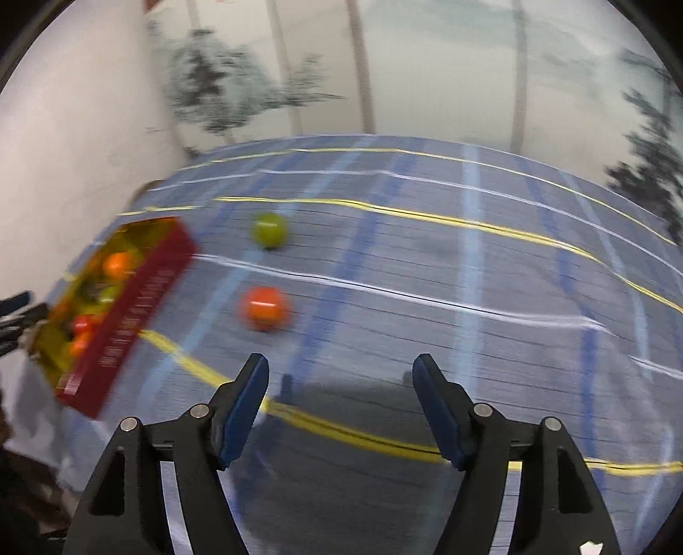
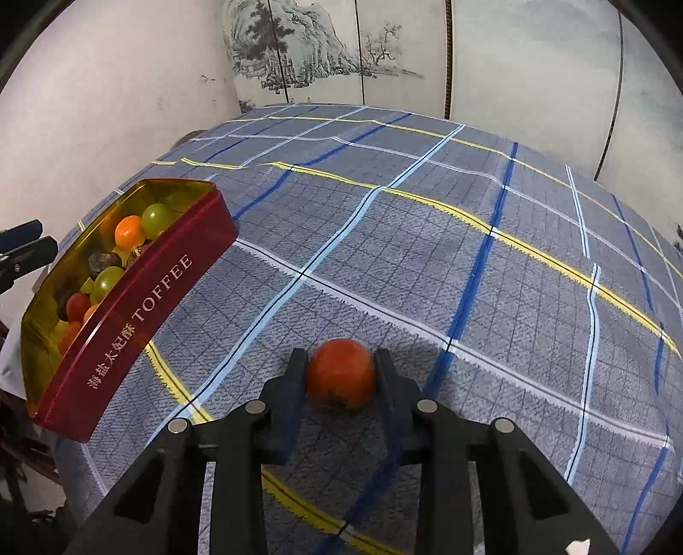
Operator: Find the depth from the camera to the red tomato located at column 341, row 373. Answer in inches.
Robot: 3.9 in
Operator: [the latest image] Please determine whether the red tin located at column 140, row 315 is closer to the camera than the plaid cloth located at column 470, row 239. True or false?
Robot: true
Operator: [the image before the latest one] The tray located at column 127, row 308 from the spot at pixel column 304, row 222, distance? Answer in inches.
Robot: 8.0 in
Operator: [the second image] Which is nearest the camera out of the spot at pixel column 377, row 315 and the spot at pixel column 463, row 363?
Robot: the spot at pixel column 463, row 363
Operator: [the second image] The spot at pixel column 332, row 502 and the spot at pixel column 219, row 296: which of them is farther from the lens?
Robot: the spot at pixel column 219, row 296
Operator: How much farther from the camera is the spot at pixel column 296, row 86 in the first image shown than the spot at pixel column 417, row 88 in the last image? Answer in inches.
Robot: 8.8 in
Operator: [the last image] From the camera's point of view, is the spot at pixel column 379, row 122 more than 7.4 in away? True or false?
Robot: true
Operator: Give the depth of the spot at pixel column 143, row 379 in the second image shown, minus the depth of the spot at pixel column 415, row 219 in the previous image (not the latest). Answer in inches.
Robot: -5.0 in
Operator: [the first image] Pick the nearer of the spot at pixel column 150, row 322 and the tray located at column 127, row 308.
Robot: the tray located at column 127, row 308
